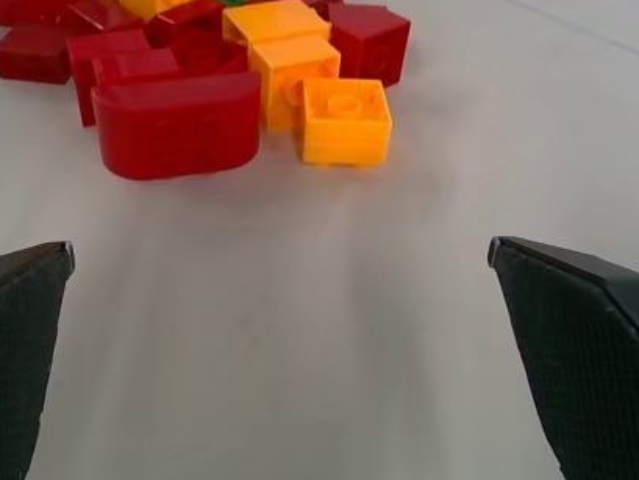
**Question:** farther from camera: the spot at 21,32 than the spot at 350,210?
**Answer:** yes

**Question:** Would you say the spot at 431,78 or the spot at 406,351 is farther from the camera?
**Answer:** Probably the spot at 431,78.

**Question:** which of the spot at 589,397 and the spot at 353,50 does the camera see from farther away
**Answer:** The spot at 353,50 lies farther out.

